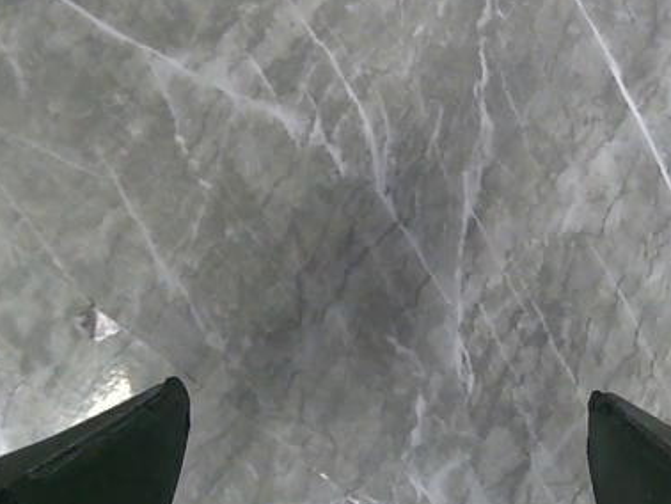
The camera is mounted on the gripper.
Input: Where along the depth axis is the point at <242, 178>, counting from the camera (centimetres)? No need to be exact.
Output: Looks like 25 cm.
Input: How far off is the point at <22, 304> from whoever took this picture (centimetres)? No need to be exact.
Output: The camera is 23 cm from the point at <22, 304>.
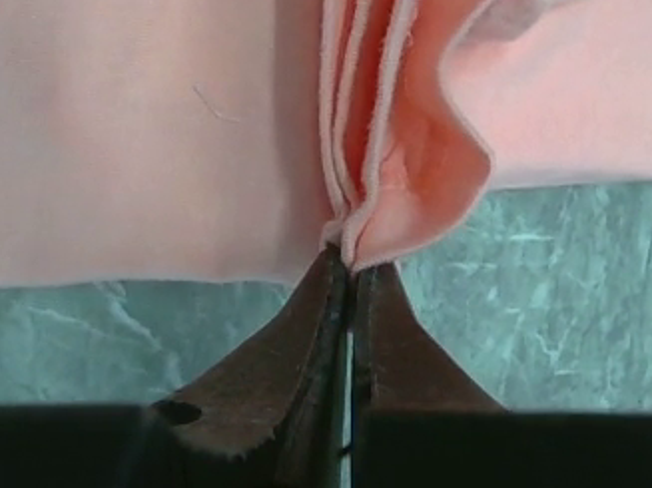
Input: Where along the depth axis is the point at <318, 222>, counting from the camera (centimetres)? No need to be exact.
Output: Looks like 18 cm.
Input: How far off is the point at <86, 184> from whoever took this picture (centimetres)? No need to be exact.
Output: The camera is 16 cm from the point at <86, 184>.
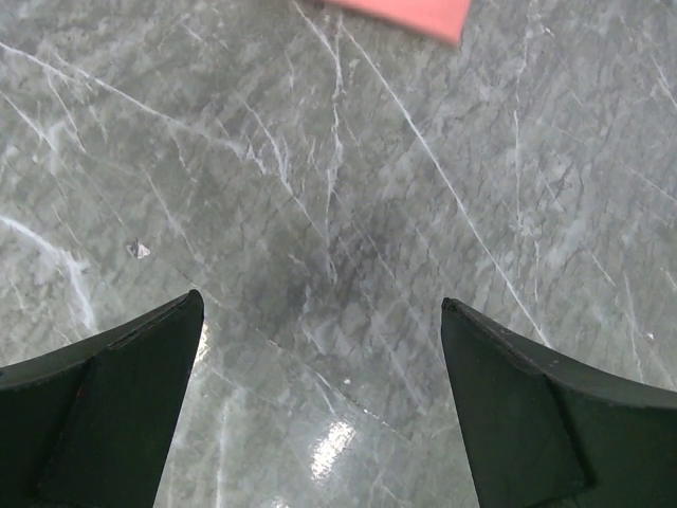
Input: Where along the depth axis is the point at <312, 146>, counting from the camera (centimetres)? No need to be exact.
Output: Looks like 30 cm.
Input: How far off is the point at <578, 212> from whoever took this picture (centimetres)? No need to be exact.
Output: The camera is 33 cm from the point at <578, 212>.
